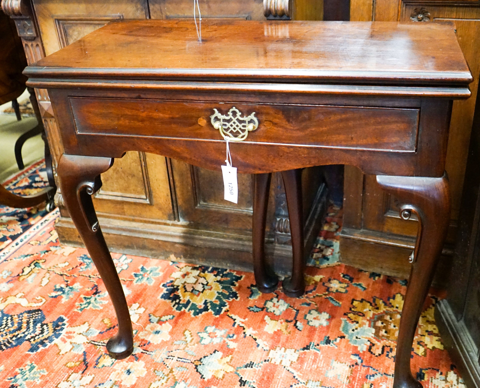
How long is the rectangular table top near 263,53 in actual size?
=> 0.8 m
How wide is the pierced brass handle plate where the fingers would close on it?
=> 0.1 m
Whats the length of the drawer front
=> 0.6 m
